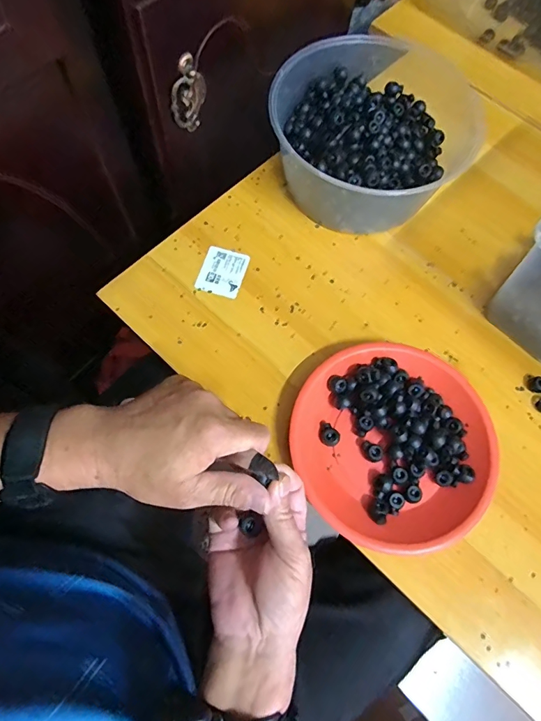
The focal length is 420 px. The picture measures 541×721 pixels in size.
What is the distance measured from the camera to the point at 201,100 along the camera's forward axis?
0.503 metres

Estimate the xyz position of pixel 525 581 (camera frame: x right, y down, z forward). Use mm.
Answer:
(236, 205, 389)

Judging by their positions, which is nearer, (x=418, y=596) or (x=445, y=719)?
(x=418, y=596)

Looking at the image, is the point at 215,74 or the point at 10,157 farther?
the point at 215,74

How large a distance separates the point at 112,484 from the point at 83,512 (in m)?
0.177

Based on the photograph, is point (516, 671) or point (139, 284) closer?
point (516, 671)

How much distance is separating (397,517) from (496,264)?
319 millimetres

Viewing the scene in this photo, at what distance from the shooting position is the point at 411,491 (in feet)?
1.304

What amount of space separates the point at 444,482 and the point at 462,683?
608 millimetres

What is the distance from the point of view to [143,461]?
0.930 feet

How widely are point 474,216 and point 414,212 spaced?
8.7 centimetres

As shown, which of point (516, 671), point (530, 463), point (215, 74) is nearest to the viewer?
point (516, 671)

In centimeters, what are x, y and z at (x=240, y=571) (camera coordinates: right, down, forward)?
(-2.2, 16.0, 31.8)

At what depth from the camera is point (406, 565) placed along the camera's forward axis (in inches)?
15.05

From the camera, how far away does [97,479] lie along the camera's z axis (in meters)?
0.293

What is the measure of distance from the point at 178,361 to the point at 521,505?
0.373 metres

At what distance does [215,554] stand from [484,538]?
0.839ft

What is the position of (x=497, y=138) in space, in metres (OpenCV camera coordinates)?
(0.304, -0.298, 0.564)

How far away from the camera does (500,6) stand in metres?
0.639

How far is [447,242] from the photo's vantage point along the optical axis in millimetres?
513

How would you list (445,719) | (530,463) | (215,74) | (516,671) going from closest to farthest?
(516,671) → (530,463) → (215,74) → (445,719)

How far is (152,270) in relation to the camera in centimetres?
48.4

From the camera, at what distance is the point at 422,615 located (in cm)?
39.3
